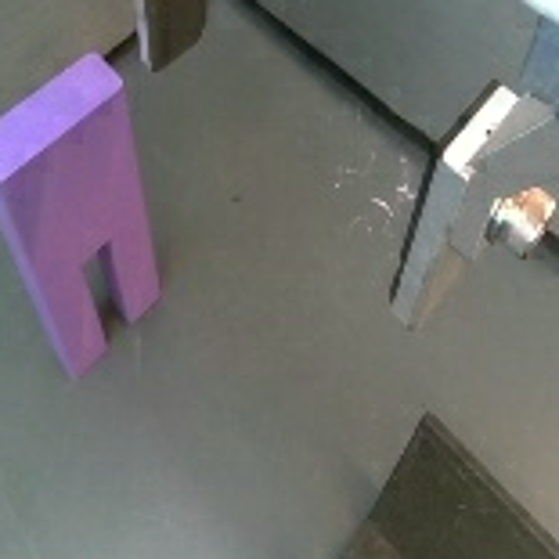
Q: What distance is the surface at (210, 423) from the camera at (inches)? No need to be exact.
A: Looks like 10 in.
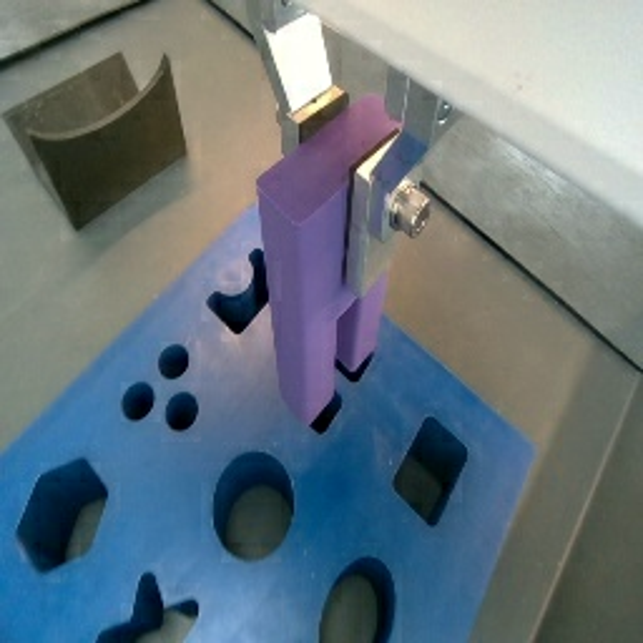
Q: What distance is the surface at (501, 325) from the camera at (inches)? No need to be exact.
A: Looks like 13 in.
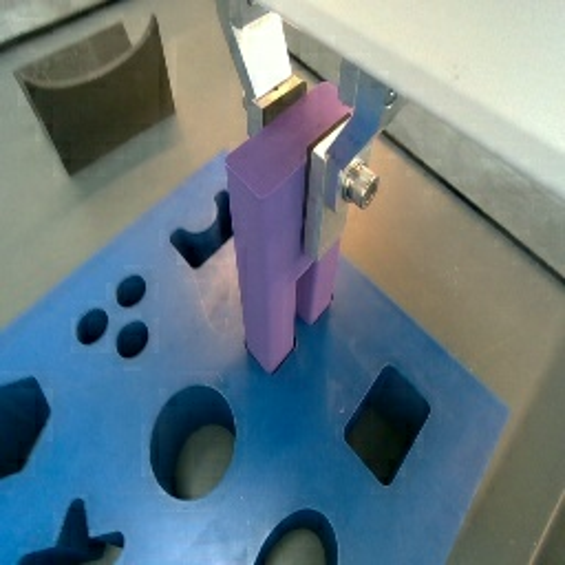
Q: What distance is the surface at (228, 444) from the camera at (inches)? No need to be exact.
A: Looks like 9 in.
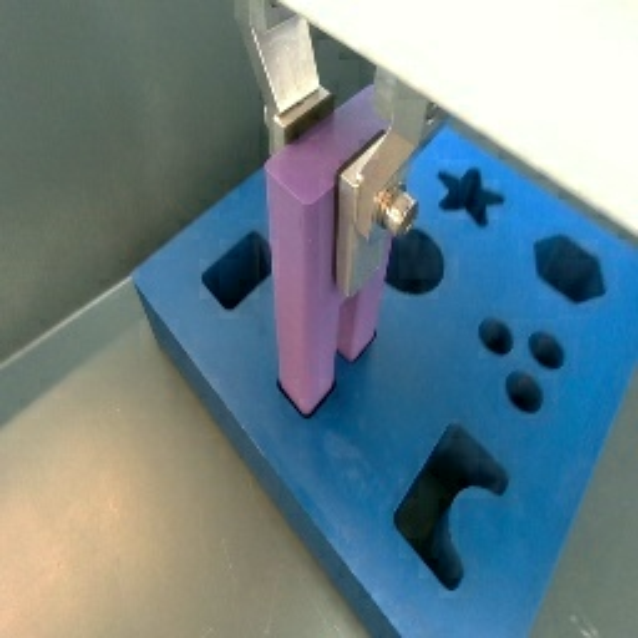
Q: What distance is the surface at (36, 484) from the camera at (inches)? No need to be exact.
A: Looks like 8 in.
